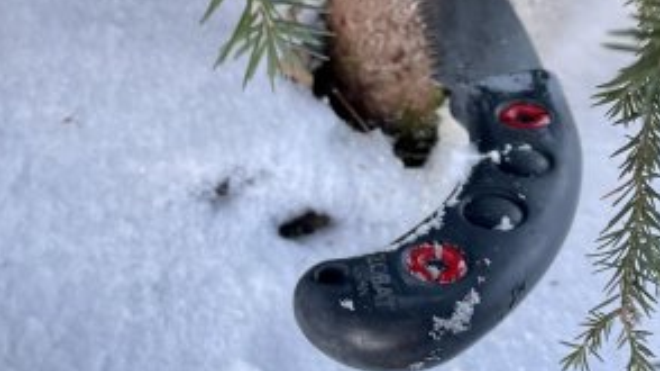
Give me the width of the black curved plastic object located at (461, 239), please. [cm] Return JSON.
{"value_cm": 4.8}
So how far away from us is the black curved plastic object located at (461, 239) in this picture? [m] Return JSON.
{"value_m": 0.677}
